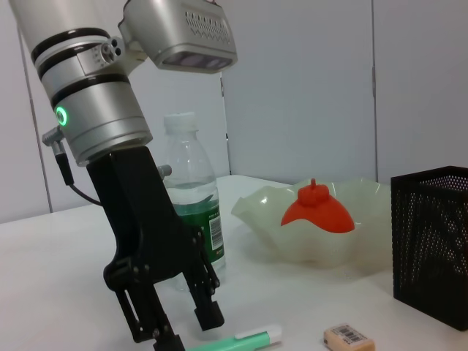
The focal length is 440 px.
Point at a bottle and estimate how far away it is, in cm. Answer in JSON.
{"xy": [191, 198], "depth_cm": 42.3}
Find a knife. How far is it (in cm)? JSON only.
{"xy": [241, 340], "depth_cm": 33.9}
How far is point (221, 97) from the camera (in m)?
1.022
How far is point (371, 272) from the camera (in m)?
0.452
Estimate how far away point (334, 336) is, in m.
0.321
